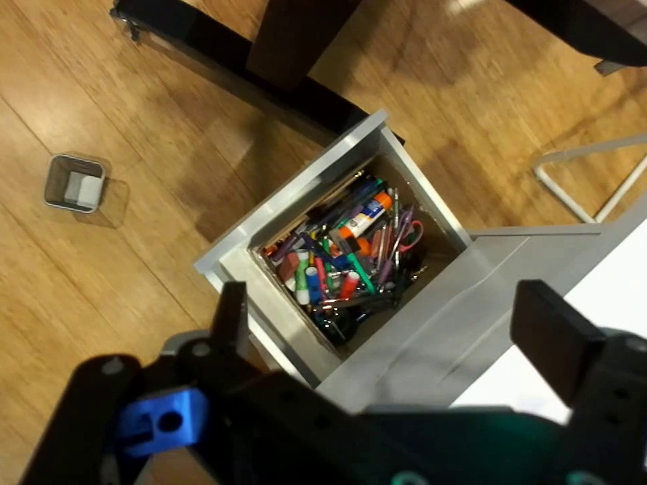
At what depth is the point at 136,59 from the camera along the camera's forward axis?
101.8 centimetres

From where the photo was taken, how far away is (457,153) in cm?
122.5

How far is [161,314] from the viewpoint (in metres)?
1.027

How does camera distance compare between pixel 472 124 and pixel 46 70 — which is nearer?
pixel 46 70

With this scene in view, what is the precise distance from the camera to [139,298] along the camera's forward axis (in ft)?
3.330

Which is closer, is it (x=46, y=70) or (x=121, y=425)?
(x=121, y=425)

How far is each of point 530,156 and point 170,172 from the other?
34.41 inches

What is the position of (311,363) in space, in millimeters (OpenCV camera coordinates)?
(-20, 187, 761)

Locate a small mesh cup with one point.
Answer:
(75, 180)

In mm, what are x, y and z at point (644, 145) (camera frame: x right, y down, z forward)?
(828, -252, 1348)

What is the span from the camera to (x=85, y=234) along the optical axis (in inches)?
38.91

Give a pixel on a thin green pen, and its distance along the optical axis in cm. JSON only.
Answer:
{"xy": [362, 273], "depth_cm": 70.8}

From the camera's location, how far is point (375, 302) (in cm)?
72.2

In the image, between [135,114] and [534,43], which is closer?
[135,114]

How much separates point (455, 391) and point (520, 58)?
3.597ft

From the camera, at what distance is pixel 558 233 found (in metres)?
0.550

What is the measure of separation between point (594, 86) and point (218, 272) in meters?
1.164

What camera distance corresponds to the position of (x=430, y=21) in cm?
121.3

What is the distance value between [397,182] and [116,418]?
659 millimetres
